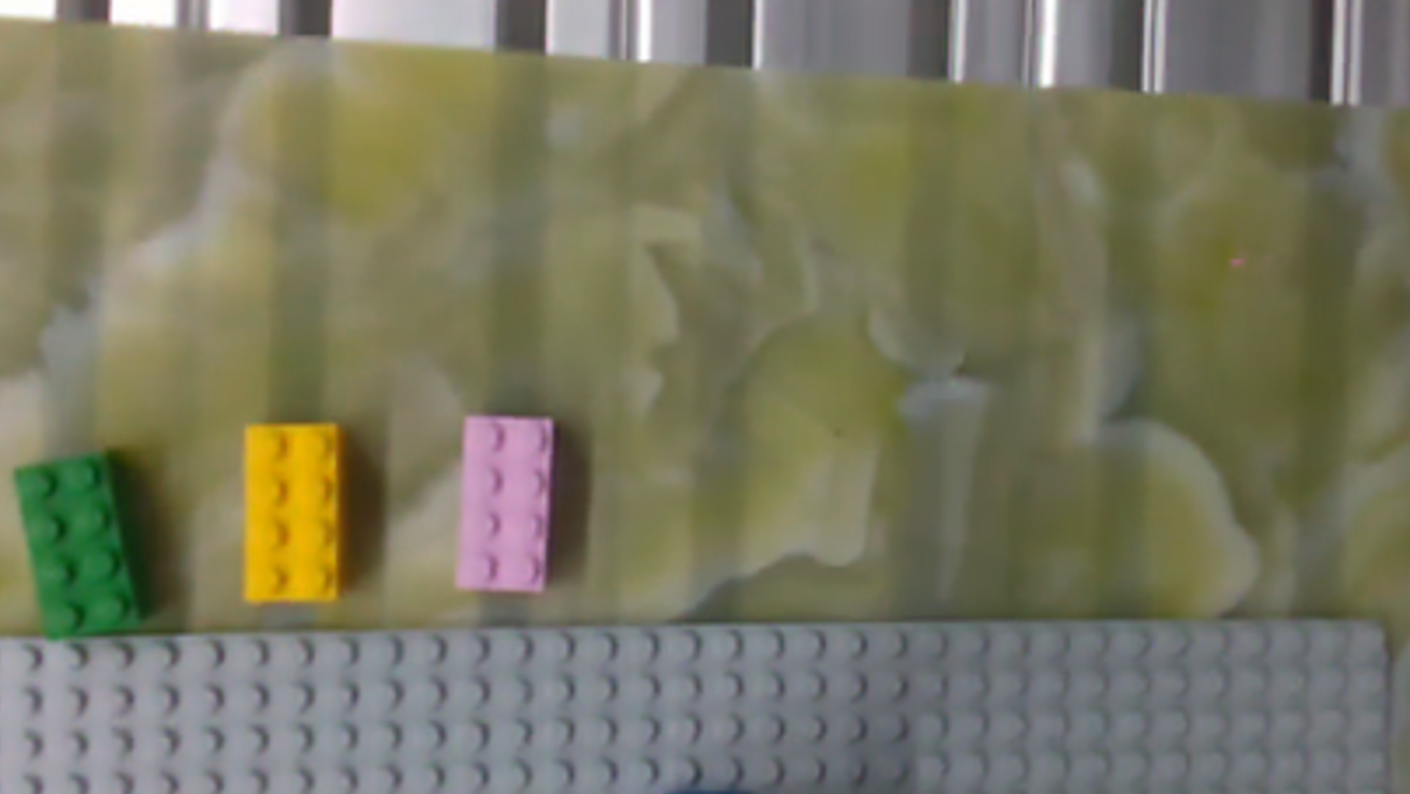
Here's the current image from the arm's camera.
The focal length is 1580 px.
What's the depth of the green brick @ <64, 487> in this frame in centimeters?
approximately 28.0 centimeters
3 centimeters of clearance, enough for the yellow brick @ <292, 568>? Answer yes or no.
yes
Set the gripper width for the pink brick @ <509, 442>: how wide is it in centimeters?
approximately 1.5 centimeters
What's the actual width across the green brick @ <64, 487> in centimeters?
approximately 1.5 centimeters
Distance of the yellow brick @ <292, 568> relative to the pink brick @ <509, 442> in centimeters?
approximately 4.4 centimeters
What does the yellow brick @ <292, 568> measure lengthwise in centimeters?
approximately 3.1 centimeters
What is the longest measurement of the green brick @ <64, 487> in centimeters?
approximately 3.1 centimeters
